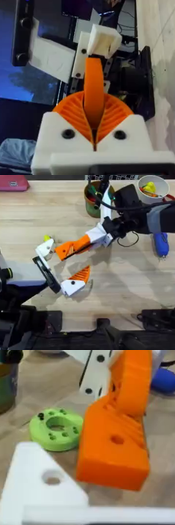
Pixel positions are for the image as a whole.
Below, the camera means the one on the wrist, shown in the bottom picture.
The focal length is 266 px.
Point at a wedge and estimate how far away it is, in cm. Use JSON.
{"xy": [115, 427], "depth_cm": 16.4}
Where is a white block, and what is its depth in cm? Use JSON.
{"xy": [45, 490], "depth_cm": 12.6}
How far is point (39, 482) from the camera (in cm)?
13.0
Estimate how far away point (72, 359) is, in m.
0.660
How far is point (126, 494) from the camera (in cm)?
34.6
